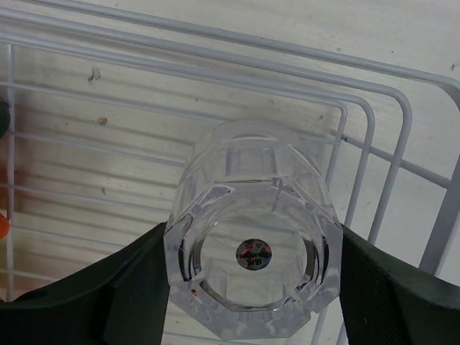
> Estimate how far the dish rack at (28, 37) sits to the left or right of the gripper tips.
5.3 inches left or so.
> How far forward, along the gripper's axis, is the dish rack at (28, 37) from the tips of the jaws?
Around 4.4 inches to go.
